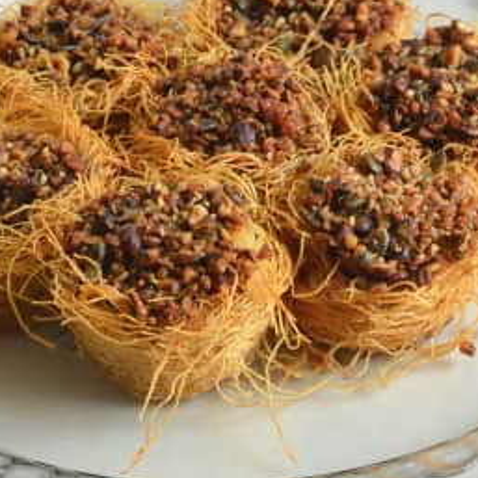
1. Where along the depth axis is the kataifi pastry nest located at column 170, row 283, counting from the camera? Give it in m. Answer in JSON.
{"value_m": 0.753}
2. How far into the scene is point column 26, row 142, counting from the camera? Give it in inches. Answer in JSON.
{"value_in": 31.7}
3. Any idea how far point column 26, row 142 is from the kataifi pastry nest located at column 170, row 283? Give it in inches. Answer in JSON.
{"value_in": 3.4}
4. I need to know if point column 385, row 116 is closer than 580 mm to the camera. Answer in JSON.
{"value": false}
